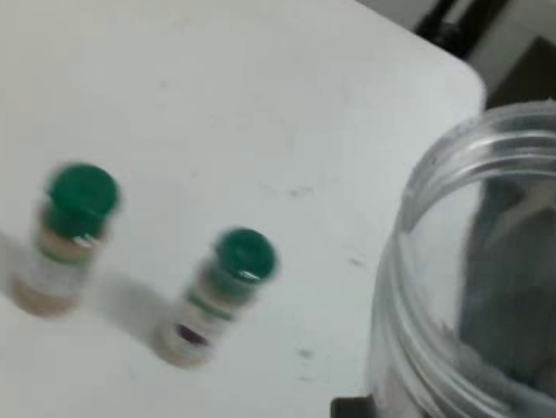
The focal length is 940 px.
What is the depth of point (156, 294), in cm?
59.5
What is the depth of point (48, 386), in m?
0.532
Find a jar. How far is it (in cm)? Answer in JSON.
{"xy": [83, 195], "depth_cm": 48.3}
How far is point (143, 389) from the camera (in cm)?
55.7
